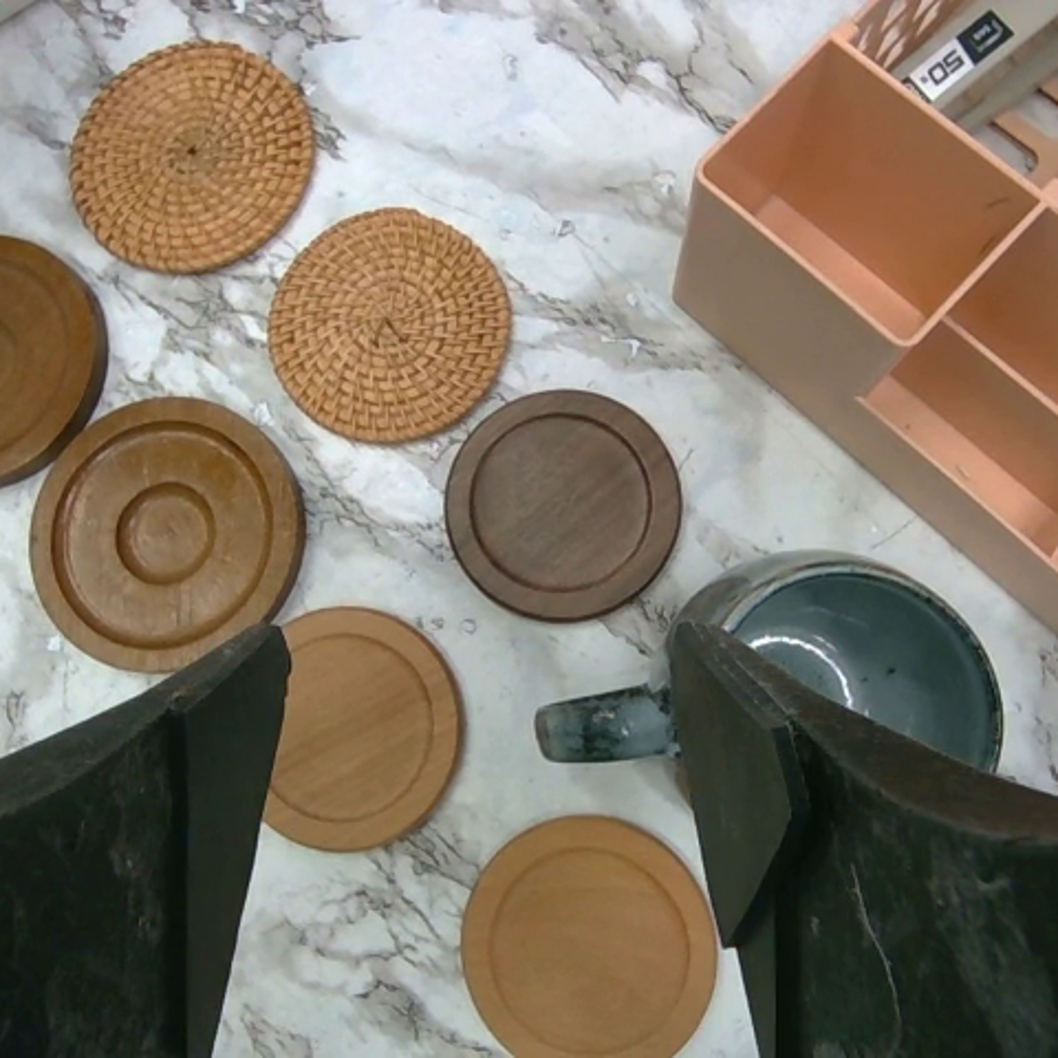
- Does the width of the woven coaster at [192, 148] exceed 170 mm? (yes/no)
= no
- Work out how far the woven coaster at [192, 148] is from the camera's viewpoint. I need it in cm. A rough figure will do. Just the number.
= 37
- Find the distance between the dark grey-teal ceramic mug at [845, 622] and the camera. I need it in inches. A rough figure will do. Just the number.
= 11
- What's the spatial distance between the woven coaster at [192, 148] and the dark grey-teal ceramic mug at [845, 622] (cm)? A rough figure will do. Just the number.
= 33
